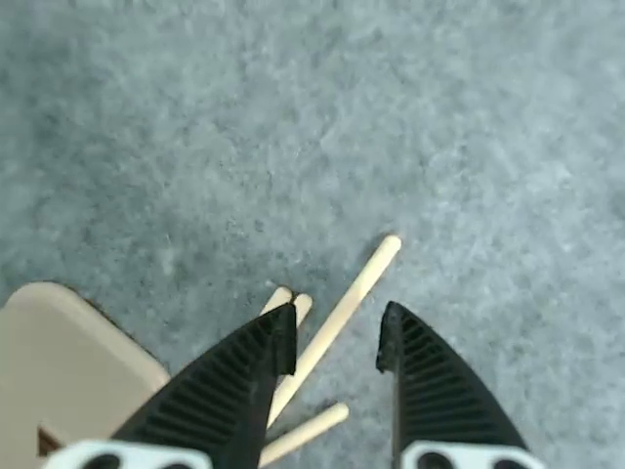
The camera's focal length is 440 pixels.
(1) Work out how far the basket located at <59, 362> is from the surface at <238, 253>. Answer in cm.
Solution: 8.3 cm
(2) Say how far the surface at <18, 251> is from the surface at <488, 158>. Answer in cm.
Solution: 16.4 cm
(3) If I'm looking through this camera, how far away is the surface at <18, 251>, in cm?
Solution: 15.9 cm
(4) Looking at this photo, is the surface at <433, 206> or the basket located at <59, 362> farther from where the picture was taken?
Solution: The basket located at <59, 362>
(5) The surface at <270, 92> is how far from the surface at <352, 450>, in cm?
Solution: 12.5 cm
